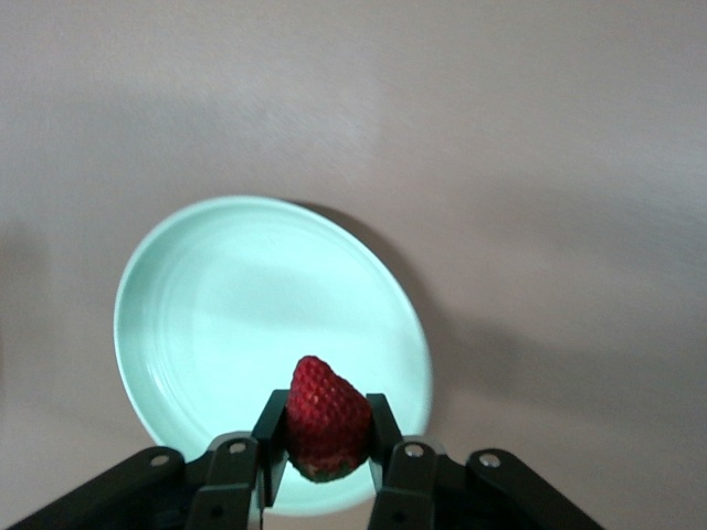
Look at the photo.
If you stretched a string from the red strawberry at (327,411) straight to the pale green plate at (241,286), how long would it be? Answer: 14.7 cm
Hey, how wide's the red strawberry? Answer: 2.7 cm
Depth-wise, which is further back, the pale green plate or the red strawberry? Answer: the pale green plate
